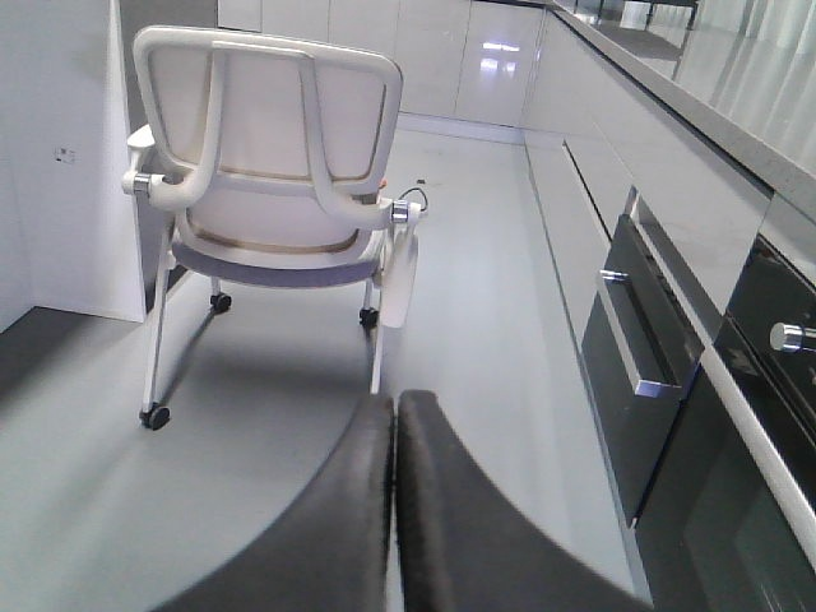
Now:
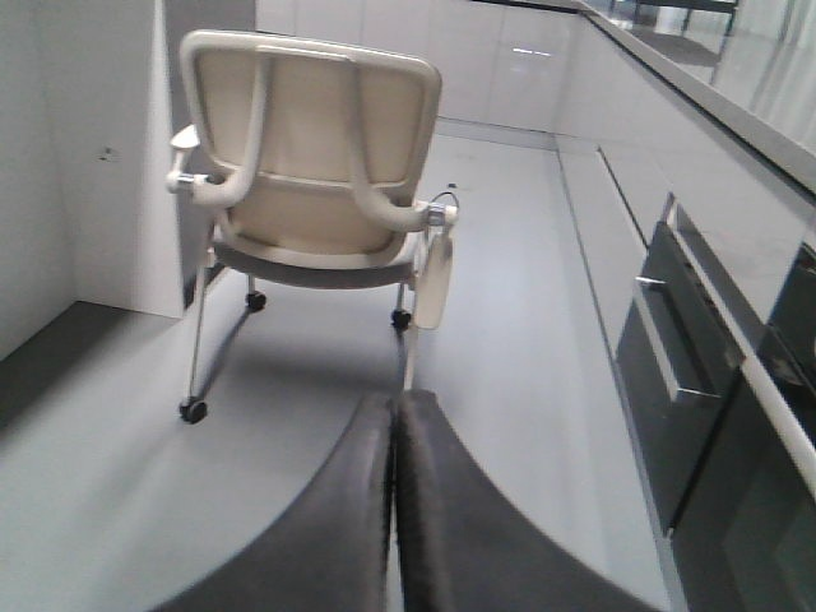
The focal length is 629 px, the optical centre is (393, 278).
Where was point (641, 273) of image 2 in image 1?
[605, 266]
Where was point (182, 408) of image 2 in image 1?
[144, 415]
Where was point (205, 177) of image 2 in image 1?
[162, 177]
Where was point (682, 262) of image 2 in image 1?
[644, 254]
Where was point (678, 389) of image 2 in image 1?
[641, 381]
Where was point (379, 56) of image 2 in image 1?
[336, 52]
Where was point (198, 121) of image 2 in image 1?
[153, 120]
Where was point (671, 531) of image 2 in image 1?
[635, 520]
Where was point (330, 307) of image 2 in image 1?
[298, 307]
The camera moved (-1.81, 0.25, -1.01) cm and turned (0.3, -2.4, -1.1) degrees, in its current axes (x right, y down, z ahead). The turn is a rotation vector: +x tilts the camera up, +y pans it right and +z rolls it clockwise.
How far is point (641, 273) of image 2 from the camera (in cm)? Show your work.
In image 1: (605, 266)
Lens distortion: small
Without the rotation = (605, 266) rotated by (-0.3, 2.4, 1.1) degrees = (635, 274)
Disparity in x = 635 - 641 = -6 px, too small to triangulate
Depth ≈ 151.9 cm
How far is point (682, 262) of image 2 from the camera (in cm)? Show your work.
In image 1: (644, 254)
Lens distortion: small
Without the rotation = (644, 254) rotated by (-0.3, 2.4, 1.1) degrees = (675, 262)
Disparity in x = 675 - 682 = -7 px, too small to triangulate
Depth ≈ 124.0 cm
